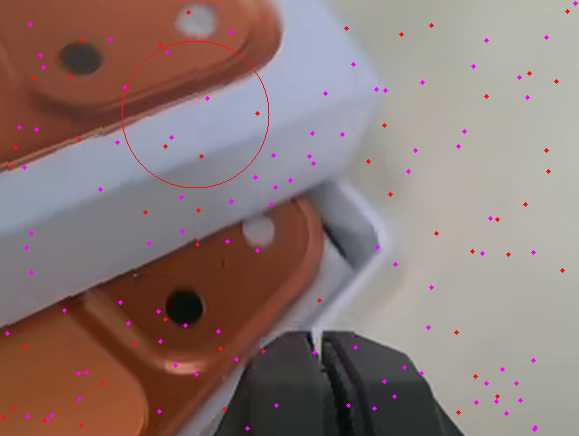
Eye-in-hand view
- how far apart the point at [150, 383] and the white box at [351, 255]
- 2.2 inches.
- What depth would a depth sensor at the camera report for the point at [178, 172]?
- 4.9 inches.
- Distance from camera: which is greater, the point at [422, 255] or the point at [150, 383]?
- The point at [422, 255].
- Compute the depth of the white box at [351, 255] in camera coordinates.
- 6.7 inches.
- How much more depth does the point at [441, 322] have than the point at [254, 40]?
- 1.3 inches.
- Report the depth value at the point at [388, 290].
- 6.8 inches.
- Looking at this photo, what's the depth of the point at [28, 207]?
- 4.5 inches.
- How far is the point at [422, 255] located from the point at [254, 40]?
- 2.6 inches.
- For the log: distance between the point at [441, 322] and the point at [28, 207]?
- 3.8 inches.
